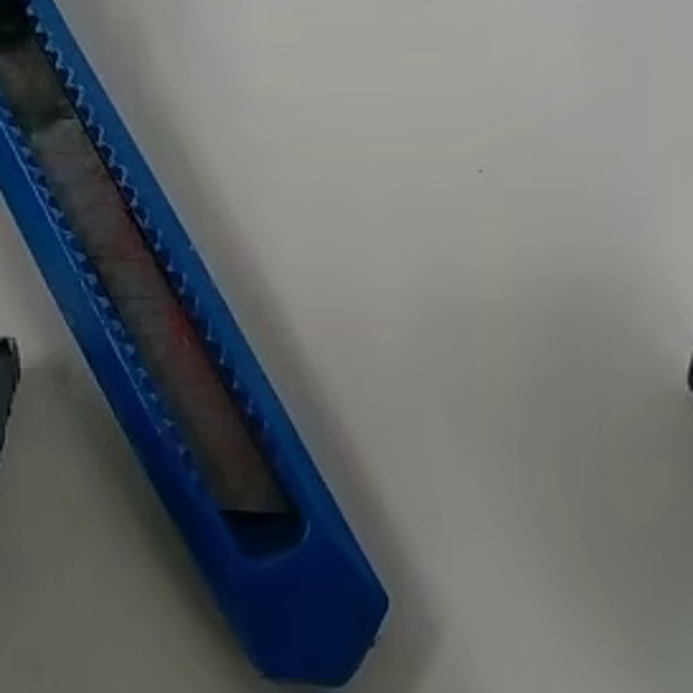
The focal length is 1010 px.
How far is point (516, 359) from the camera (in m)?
0.105
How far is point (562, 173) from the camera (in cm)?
11.5
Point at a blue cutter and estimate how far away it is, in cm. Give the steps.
Pixel: (295, 590)
Edge pixels: (45, 276), (168, 209)
Apparent size = √((168 - 45)² + (276 - 209)²) = 140 px
Actual size ≈ 1.4 cm
Depth = focal length · actual size / apparent size = 1010 · 1.4 / 140 = 10.1 cm
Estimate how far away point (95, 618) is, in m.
0.093
